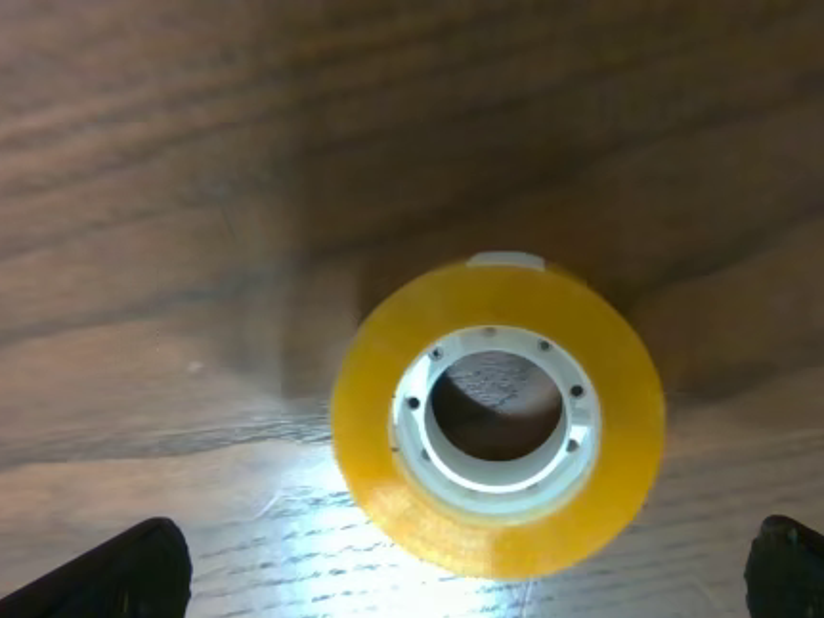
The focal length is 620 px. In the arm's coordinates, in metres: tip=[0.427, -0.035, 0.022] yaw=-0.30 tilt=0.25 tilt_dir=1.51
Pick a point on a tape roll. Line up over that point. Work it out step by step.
Tape roll: at (505, 519)
Going straight down, the gripper lands at: (462, 530)
Error right in the image ≈ 0.008 m
Error up in the image ≈ 0.002 m
Image right, in the arm's axes = (cos(yaw), sin(yaw)) = (cos(-0.30), sin(-0.30)) = (0.955, -0.296)
Image up, in the arm's axes = (-sin(yaw), cos(yaw)) = (0.296, 0.955)
Move = error right * image right + error up * image up = 0.008 * (0.955, -0.296) + 0.002 * (0.296, 0.955) = (0.008, 0.000) m
Goal = tip + move = (0.427, -0.035) + (0.008, 0.000) = (0.435, -0.035) m
Distance to move = sqrt(0.008^2 + 0.000^2) = 0.008 m
Lined up to begin with (within 0.02 m)? 0.008 < 0.02, so yes
